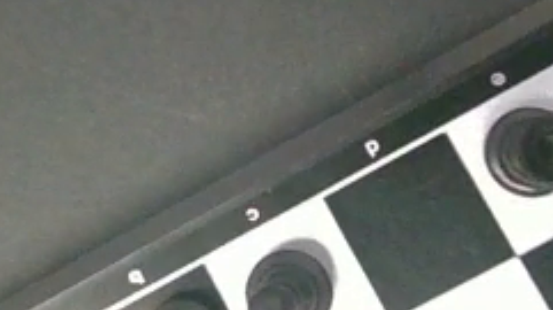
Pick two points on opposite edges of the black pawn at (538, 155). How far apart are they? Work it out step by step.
Physical size ≈ 1.8 cm
Edge pixels: (538, 109), (538, 194)
Apparent size = 194 − 109 = 85 px
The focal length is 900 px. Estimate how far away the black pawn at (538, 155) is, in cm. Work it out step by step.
Depth = focal length × physical size ÷ apparent size = 900 × 1.8 ÷ 85 = 19.1 cm
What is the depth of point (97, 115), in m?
0.234
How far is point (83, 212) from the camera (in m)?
0.232
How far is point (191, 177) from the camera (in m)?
0.228
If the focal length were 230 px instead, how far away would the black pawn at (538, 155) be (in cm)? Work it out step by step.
Depth = focal length × physical size ÷ apparent size = 230 × 1.8 ÷ 85 = 4.9 cm
